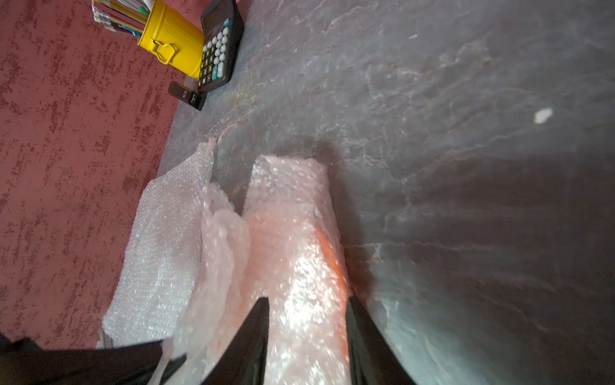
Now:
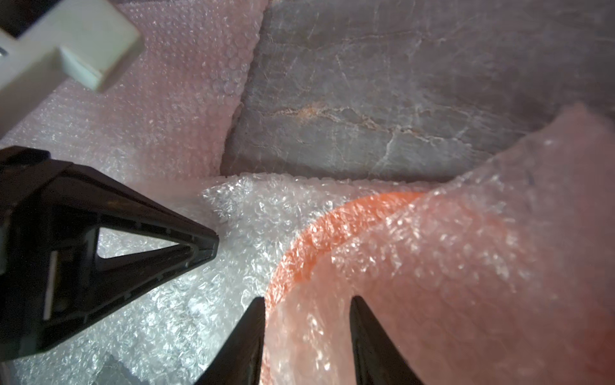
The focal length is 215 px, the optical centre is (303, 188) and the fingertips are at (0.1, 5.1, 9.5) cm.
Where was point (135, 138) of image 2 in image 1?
[171, 241]
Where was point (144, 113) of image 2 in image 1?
[174, 226]
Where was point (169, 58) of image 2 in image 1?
[179, 193]
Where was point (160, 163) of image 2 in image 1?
[182, 250]
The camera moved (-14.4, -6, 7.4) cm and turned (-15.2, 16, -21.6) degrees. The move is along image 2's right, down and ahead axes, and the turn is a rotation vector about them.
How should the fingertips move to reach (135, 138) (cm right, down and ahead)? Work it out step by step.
In image 1: (171, 241)
Lens distortion: small
With the camera's turn undone = (171, 241) rotated by (15.2, -16, 21.6) degrees = (66, 111)
Shift in x = 66 - 135 = -69 px
Pixels from centre = 66 - 303 = -237 px
Depth = (focal length * move right - pixels from centre * move ahead) / shift = (215 * (-14.4) - (-237) * 7.4) / (-69) = (-3096 - (-1753.8)) / (-69) = -1342.2 / (-69) = 19.5 cm
Right of the camera ~ -15.2 cm
Down from the camera ~ -4.2 cm
From the fingertips = (right, down, depth) - fingertips = (-15.2, -4.2, 19.5) - (0.1, 5.1, 9.5) = (-15.3, -9.3, 10.0) cm
Between the fingers? no
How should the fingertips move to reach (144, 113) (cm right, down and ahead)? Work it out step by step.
In image 1: (174, 226)
Lens distortion: small
With the camera's turn undone = (174, 226) rotated by (15.2, -16, 21.6) degrees = (75, 94)
Shift in x = 75 - 144 = -69 px
Pixels from centre = 75 - 303 = -228 px
Depth = (focal length * move right - pixels from centre * move ahead) / shift = (215 * (-14.4) - (-228) * 7.4) / (-69) = (-3096 - (-1687.2)) / (-69) = -1408.8 / (-69) = 20.4 cm
Right of the camera ~ -15.1 cm
Down from the camera ~ -6.6 cm
From the fingertips = (right, down, depth) - fingertips = (-15.1, -6.6, 20.4) - (0.1, 5.1, 9.5) = (-15.2, -11.7, 10.9) cm
Between the fingers? no
